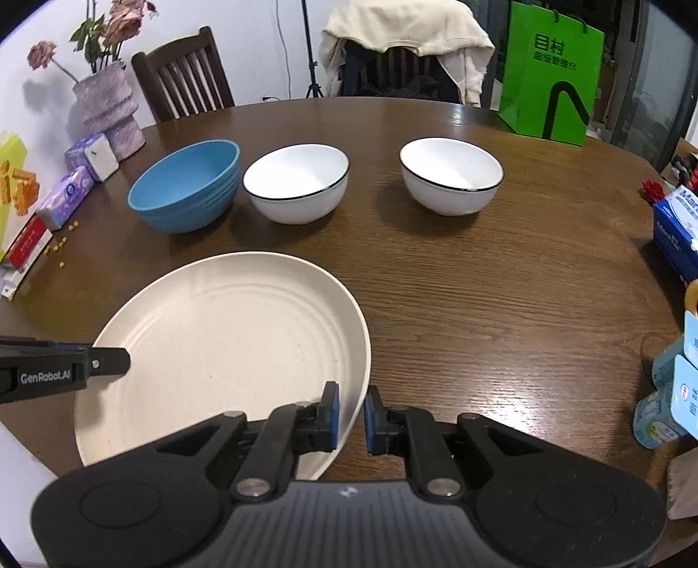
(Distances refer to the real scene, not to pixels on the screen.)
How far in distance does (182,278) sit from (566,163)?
59.3cm

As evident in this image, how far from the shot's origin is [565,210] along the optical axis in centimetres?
35.2

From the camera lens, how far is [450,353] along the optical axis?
0.253 metres

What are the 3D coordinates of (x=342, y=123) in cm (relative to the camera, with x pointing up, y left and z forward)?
(34.1, 1.3, 50.6)

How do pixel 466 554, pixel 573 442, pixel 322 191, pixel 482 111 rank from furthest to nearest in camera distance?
pixel 482 111
pixel 322 191
pixel 573 442
pixel 466 554

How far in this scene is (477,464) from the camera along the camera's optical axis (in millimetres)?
67

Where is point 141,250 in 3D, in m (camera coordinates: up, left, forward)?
(0.084, 0.272, 0.353)

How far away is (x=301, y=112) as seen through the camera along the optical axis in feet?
1.824

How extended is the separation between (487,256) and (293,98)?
171.5cm

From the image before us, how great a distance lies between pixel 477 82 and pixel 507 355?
4.342 feet

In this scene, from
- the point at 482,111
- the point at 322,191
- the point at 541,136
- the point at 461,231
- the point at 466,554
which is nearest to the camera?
the point at 466,554

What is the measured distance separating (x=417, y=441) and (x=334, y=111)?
63.7cm

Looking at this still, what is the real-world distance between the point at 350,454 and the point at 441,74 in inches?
54.86

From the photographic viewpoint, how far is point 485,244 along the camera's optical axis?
319 millimetres

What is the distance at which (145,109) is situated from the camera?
679mm

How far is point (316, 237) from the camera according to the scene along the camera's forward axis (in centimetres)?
33.6

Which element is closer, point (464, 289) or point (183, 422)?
point (183, 422)

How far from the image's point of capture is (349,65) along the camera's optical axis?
3.354 ft

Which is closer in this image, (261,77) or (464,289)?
(464,289)

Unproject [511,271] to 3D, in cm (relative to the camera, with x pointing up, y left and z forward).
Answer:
(4.4, -16.4, 29.8)

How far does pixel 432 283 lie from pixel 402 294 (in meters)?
0.032

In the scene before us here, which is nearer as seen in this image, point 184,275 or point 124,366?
point 124,366

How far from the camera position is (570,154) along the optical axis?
1.477 ft
